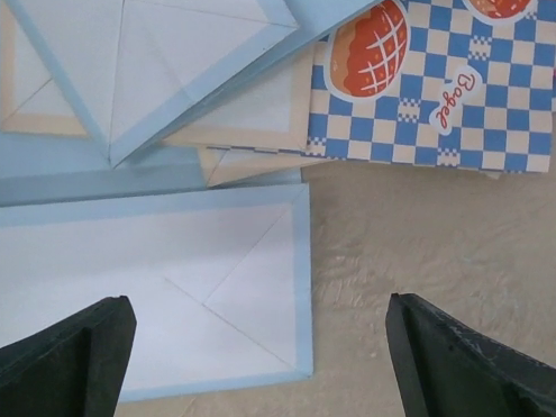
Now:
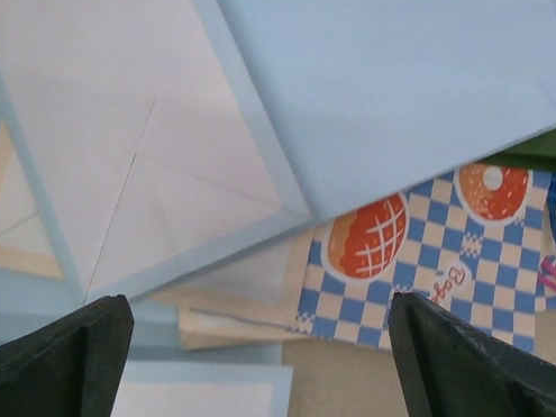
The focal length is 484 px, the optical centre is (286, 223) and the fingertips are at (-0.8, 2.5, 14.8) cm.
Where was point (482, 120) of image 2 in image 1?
out of view
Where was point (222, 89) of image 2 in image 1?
out of view
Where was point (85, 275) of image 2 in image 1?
[105, 128]
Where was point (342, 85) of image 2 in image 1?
out of view
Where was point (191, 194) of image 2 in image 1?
[183, 27]
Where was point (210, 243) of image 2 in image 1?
[208, 71]
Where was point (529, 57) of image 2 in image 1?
out of view
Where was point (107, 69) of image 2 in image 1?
out of view
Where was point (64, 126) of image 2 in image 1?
out of view
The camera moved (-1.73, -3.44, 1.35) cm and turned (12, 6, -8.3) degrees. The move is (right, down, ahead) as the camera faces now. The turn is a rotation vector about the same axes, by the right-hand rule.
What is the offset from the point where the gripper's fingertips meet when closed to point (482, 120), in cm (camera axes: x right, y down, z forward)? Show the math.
In image 1: out of view, so can't triangulate
Depth by eye ≈ 22.3 cm
Right of the camera = (x - centre x) · depth / focal length = (482 - 286) · 22.3 / 484 = 9.0 cm
Down from the camera = (y - centre y) · depth / focal length = (120 - 223) · 22.3 / 484 = -4.7 cm
Offset = (right, down, depth) - fingertips = (9.0, -4.7, 22.3) - (-0.8, 2.5, 14.8) = (9.8, -7.2, 7.5) cm
Is that point where the fingertips would close? no
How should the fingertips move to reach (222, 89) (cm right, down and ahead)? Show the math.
In image 1: out of view, so can't triangulate
Depth by eye ≈ 19.3 cm
Right of the camera = (x - centre x) · depth / focal length = (222 - 286) · 19.3 / 484 = -2.6 cm
Down from the camera = (y - centre y) · depth / focal length = (89 - 223) · 19.3 / 484 = -5.3 cm
Offset = (right, down, depth) - fingertips = (-2.6, -5.3, 19.3) - (-0.8, 2.5, 14.8) = (-1.8, -7.8, 4.5) cm
Is that point where the fingertips would close? no
